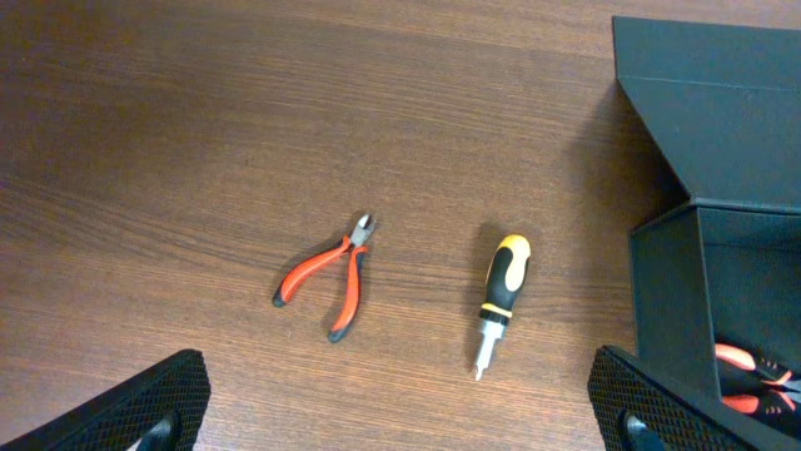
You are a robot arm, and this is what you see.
L/R offset from the jaws to the orange-and-black pliers at (352, 242) ... 4.1 centimeters to the left
TCP to the screwdriver at (507, 271) along tool axis ... 20.4 centimeters
jaw tips to the orange-and-black pliers at (352, 242) forward along the gripper's pointing direction ... 23.6 centimeters
the screwdriver at (507, 271) horizontal side vs hand ... Right
